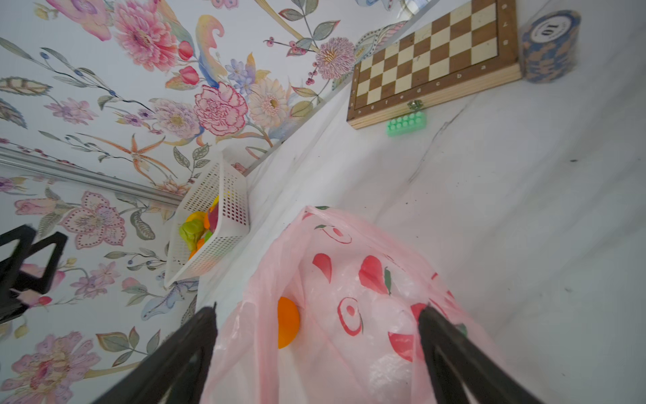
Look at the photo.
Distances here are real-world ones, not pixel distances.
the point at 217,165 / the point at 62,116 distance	13.9 inches
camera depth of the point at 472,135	11.5 inches
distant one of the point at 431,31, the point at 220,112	the point at 220,112
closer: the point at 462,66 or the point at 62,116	the point at 462,66
